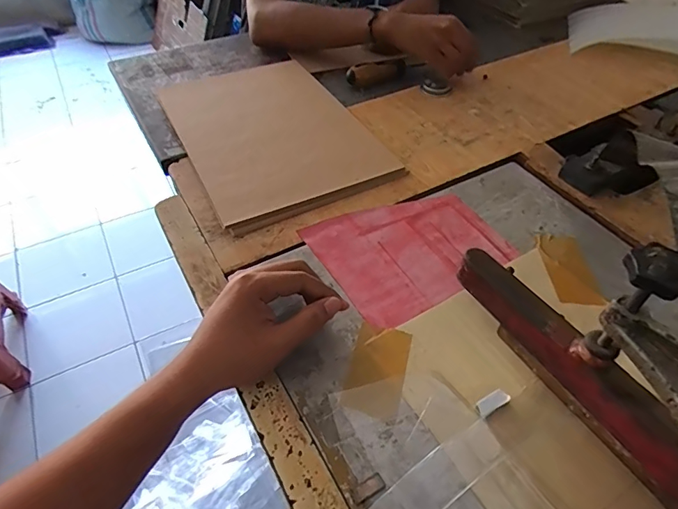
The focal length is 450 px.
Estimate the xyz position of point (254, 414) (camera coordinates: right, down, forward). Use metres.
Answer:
(-0.069, 0.131, 0.369)

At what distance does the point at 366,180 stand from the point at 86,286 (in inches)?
58.32

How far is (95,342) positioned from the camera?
1786 millimetres

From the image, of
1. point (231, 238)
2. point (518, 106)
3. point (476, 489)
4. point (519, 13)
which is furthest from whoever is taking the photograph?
point (519, 13)

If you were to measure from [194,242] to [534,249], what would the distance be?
0.371m

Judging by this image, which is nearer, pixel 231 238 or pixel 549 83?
pixel 231 238

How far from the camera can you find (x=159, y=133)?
641 millimetres

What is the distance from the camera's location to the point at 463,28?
0.696m

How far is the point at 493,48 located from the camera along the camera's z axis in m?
1.014

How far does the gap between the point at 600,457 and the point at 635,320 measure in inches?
5.13

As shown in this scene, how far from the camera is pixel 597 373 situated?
31.9 centimetres

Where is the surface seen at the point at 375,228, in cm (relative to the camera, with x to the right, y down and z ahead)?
(4.2, -2.9, 50.7)

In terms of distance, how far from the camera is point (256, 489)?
3.559 feet

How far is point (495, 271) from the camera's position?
0.390 m

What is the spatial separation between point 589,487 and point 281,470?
226 mm

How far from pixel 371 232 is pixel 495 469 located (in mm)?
264

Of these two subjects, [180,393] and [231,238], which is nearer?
[180,393]

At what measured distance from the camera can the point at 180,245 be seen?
19.44 inches

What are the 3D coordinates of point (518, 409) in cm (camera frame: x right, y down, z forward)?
(14.4, 12.4, 36.1)

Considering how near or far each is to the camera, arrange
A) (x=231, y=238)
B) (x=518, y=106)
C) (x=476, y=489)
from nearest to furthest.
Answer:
(x=476, y=489) → (x=231, y=238) → (x=518, y=106)

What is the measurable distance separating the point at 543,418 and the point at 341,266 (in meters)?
0.228

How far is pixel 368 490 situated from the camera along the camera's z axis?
0.321 meters

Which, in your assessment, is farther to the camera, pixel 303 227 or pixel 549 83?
pixel 549 83
